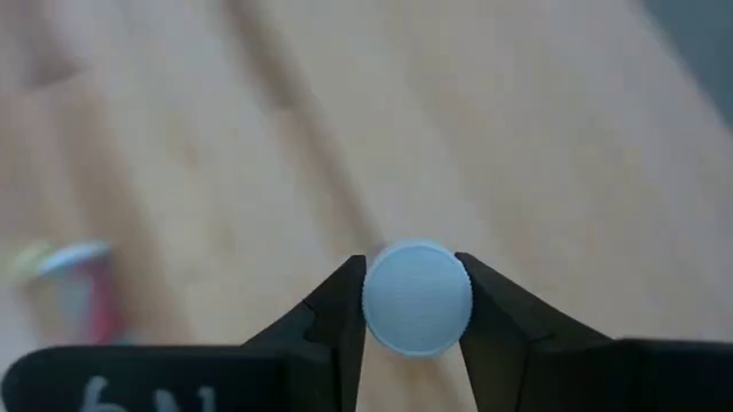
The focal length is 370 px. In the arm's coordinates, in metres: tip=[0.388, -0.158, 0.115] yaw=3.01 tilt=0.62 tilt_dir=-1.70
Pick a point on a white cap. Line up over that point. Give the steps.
White cap: at (416, 295)
Where the gripper would land: (406, 270)
Gap right in the image: about 0.000 m
Gap up in the image: about -0.008 m
Image right, in the arm's axes = (cos(yaw), sin(yaw)) = (cos(3.01), sin(3.01)) = (-0.991, 0.131)
Image up, in the arm's axes = (-sin(yaw), cos(yaw)) = (-0.131, -0.991)
Move = gap right * image right + gap up * image up = 0.000 * (-0.991, 0.131) + (-0.008) * (-0.131, -0.991) = (0.001, 0.008) m
Goal = tip + move = (0.388, -0.158) + (0.001, 0.008) = (0.389, -0.150) m
Distance to move = sqrt(0.001^2 + 0.008^2) = 0.008 m
Lined up before the move (within 0.02 m)? 0.008 < 0.02, so yes
